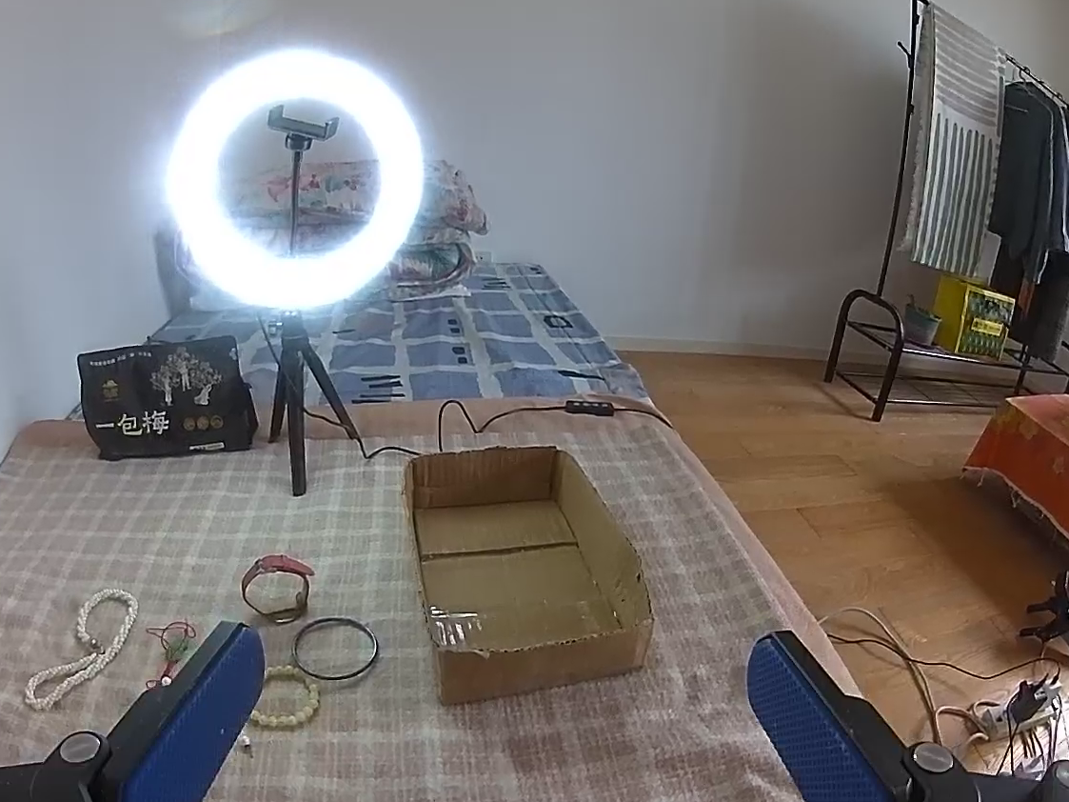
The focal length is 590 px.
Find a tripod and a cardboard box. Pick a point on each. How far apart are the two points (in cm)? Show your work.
Tripod: pixel (297, 354), depth ≈ 63.8 cm
Cardboard box: pixel (535, 594), depth ≈ 51.2 cm
Difference in the image plane ≈ 35.5 cm
Depth difference = 63.8 - 51.2 = 12.6 cm
Straight-line distance = √(difference in the image plane² + depth difference²) = √(35.5² + 12.6²) = 37.7 cm
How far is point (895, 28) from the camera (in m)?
1.431
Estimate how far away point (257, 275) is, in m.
0.572
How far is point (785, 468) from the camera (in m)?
1.398
